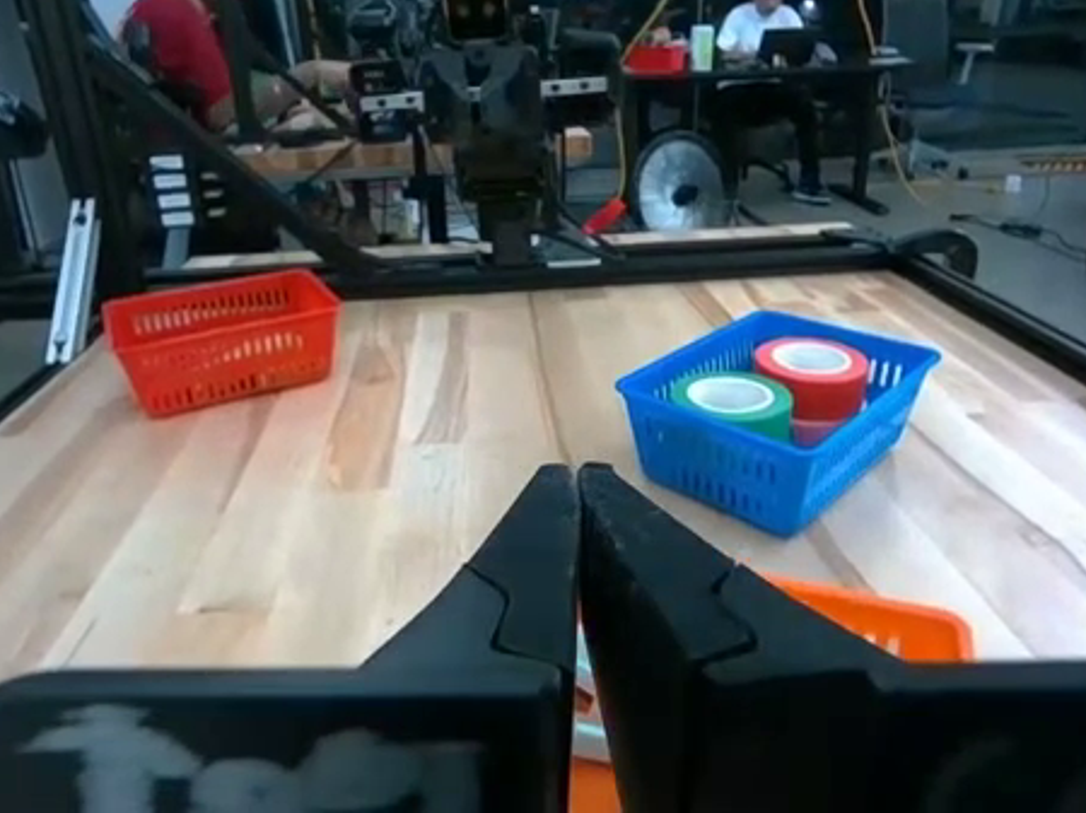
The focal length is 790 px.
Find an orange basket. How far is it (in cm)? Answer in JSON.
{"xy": [225, 341], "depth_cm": 52.5}
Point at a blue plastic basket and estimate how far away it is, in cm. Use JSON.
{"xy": [763, 478], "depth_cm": 37.0}
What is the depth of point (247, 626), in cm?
33.9
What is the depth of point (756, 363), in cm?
44.6
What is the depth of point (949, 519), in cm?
38.7
